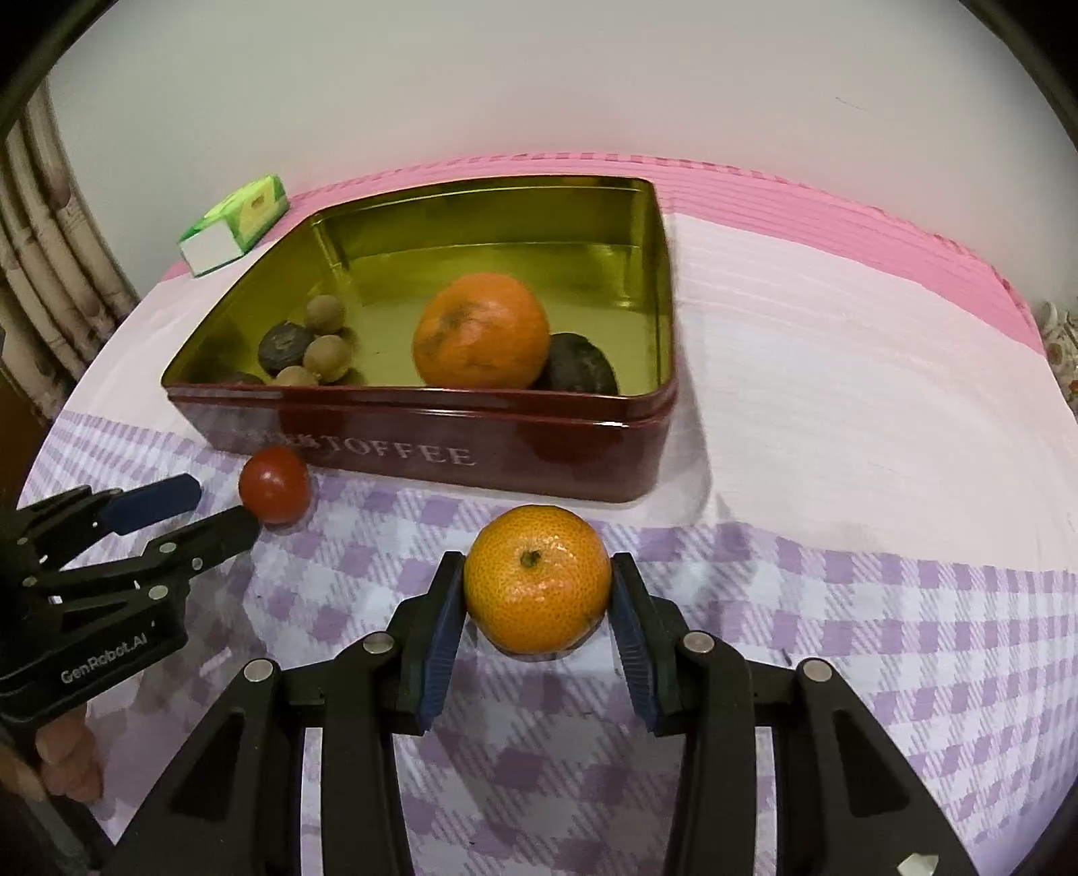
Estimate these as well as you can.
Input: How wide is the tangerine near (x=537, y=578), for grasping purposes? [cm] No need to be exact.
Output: About 4 centimetres
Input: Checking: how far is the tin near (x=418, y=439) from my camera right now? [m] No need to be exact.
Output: About 0.13 metres
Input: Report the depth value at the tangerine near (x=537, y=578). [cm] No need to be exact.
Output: About 10 centimetres
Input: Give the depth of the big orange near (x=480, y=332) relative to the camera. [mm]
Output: About 106 millimetres
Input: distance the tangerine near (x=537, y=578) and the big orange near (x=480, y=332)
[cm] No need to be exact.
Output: About 6 centimetres
